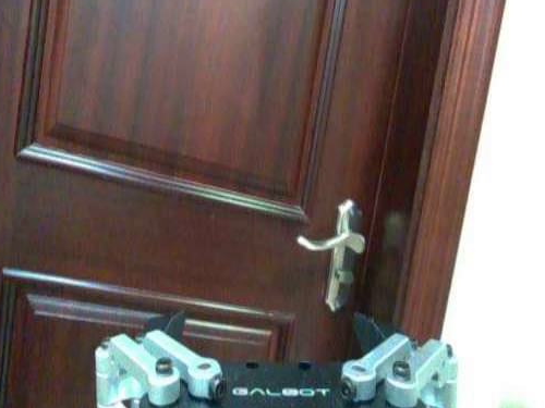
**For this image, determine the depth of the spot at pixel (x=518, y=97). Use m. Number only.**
0.593

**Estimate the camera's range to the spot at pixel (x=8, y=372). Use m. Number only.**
0.528

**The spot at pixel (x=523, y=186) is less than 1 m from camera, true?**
yes

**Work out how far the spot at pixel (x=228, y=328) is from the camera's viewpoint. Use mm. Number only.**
604

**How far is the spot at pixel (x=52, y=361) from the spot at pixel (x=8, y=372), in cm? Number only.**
6.5

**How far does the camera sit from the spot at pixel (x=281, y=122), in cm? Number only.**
59.3

